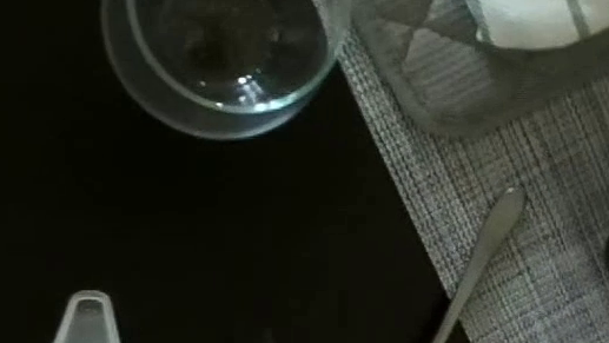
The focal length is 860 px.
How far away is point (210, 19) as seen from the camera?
14.18 inches

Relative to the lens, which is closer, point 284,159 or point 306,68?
point 306,68

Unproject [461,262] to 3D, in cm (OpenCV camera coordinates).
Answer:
(7.5, 4.4, 41.0)

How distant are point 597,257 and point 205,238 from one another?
194 mm

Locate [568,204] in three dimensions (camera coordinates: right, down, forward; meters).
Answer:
(0.129, 0.016, 0.418)

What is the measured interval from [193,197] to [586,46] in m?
0.195

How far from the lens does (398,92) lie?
392 millimetres

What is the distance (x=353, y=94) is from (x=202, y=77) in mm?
73

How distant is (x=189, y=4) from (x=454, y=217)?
156 millimetres

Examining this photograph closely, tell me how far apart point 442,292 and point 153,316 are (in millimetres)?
136

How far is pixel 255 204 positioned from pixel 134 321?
0.245ft

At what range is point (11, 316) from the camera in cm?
37.4

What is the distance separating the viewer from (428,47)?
0.392 meters

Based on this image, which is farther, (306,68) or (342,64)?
(342,64)

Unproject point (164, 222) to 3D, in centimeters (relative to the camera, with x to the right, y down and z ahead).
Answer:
(-6.2, 2.3, 38.3)

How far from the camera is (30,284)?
1.229ft

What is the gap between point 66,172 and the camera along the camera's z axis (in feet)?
1.228

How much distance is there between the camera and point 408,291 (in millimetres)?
406

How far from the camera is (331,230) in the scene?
397 mm

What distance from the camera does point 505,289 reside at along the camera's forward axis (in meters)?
0.416
